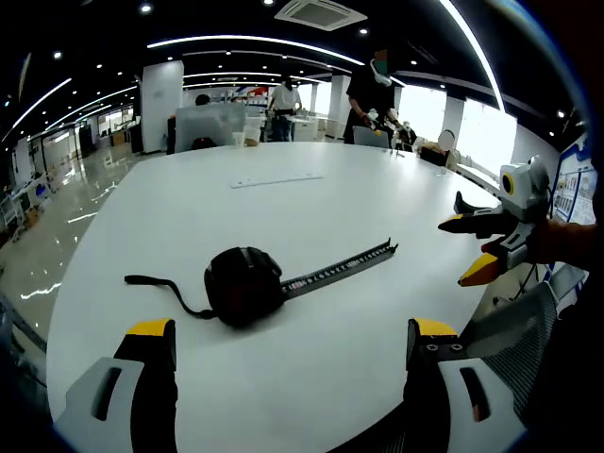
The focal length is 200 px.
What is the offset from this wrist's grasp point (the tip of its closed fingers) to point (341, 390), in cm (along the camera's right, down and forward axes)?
(4.4, 11.9, 4.7)

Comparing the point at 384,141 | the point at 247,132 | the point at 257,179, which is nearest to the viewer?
the point at 257,179

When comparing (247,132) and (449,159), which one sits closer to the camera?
(247,132)

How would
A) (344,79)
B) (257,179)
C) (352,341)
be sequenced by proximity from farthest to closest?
1. (344,79)
2. (257,179)
3. (352,341)

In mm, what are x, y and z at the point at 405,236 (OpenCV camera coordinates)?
(252, 17, 418)

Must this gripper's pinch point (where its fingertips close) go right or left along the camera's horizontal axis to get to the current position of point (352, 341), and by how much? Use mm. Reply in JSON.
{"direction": "right", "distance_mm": 65}

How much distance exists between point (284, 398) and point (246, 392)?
4.1 cm

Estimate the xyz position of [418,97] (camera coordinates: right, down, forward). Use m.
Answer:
(3.544, -3.858, 4.076)

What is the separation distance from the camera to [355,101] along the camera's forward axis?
138.7 centimetres

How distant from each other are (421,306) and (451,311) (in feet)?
0.22

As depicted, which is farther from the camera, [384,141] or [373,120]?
[384,141]

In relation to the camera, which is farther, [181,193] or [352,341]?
[181,193]

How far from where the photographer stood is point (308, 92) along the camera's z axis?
562.8 cm

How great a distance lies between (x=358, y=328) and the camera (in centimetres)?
23.0

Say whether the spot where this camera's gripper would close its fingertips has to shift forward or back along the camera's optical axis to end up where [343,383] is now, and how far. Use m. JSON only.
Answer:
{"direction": "forward", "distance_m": 0.053}

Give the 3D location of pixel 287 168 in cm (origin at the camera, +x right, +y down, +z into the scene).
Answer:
(-3.9, -23.0, 73.0)

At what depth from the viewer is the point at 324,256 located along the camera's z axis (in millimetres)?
343

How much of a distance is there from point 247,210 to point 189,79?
7.00m

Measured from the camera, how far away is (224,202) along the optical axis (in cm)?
47.3

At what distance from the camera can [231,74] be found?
15.736ft

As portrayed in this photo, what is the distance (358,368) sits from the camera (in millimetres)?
184

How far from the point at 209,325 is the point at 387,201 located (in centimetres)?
56.9

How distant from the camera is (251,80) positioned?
17.012ft

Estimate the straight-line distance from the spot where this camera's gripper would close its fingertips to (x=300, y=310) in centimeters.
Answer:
14.5

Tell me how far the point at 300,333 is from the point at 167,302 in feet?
0.62

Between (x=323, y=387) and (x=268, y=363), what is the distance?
6.8 centimetres

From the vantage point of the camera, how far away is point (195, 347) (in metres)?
0.19
